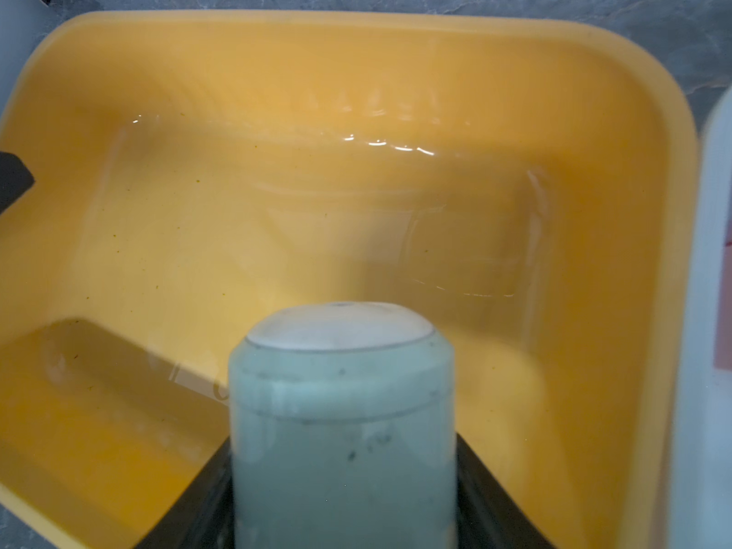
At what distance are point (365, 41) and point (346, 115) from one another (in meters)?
0.048

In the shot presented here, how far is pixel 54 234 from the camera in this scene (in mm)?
213

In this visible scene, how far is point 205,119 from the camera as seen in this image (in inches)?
8.72

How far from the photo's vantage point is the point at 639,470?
96mm

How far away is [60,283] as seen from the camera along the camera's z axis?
22.0 cm

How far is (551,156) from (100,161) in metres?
0.316

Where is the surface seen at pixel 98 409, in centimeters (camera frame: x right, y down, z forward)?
(-19.2, 9.0, 20.6)

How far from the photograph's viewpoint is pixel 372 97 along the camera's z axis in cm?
16.8

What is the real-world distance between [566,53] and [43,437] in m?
0.333

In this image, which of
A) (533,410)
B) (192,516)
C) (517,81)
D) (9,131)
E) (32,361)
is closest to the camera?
(192,516)

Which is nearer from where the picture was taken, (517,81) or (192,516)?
(192,516)

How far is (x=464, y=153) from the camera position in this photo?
18.1 cm

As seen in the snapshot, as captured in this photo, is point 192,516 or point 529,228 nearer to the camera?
point 192,516

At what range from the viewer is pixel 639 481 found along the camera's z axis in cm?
9.6

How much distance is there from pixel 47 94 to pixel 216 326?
18.7cm

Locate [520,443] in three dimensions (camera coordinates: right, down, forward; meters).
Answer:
(0.076, 0.078, 0.159)

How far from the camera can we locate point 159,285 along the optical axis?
21.3cm

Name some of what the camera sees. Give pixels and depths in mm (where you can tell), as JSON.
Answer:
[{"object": "green sharpener", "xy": [342, 428]}, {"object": "yellow box", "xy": [342, 29], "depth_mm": 140}]
